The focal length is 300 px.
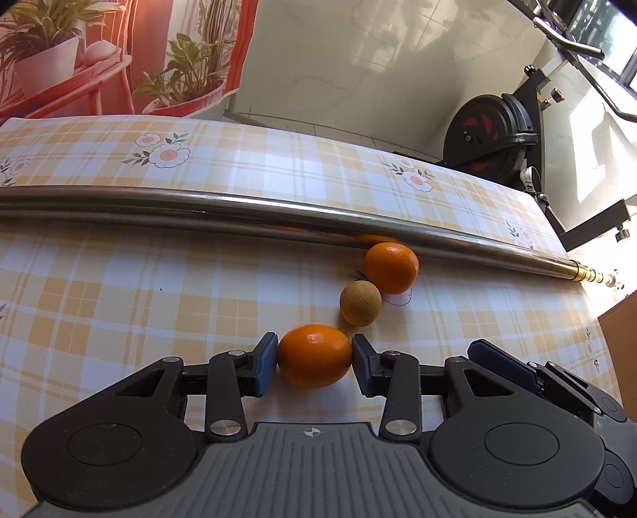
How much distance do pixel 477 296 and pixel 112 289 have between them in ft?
0.956

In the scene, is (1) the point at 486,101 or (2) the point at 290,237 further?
(1) the point at 486,101

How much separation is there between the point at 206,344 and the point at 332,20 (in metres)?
1.212

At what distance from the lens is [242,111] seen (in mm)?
1125

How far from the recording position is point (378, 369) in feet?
0.338

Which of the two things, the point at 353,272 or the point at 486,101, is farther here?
the point at 486,101

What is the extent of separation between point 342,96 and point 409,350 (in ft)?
4.102

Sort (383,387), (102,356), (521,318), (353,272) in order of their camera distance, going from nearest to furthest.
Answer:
1. (383,387)
2. (102,356)
3. (353,272)
4. (521,318)

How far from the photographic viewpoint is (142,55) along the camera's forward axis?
1.543ft

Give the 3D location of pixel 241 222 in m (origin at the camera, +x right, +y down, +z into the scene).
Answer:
(-0.047, -0.031, 0.193)

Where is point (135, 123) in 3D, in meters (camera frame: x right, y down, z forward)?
(-0.195, -0.161, 0.257)

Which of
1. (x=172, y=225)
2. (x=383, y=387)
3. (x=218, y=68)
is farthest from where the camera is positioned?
(x=218, y=68)

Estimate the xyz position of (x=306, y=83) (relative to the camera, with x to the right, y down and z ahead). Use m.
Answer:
(-0.024, -0.774, 1.069)

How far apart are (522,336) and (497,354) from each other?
0.107m

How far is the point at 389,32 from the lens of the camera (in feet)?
2.917

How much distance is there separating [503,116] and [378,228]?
106.9cm

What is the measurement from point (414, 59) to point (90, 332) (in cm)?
139.3

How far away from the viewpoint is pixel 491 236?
306mm

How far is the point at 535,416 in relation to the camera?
52 mm

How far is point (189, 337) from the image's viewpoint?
159mm

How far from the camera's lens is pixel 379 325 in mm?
199

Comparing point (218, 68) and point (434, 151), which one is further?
point (434, 151)

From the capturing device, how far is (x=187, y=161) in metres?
0.239
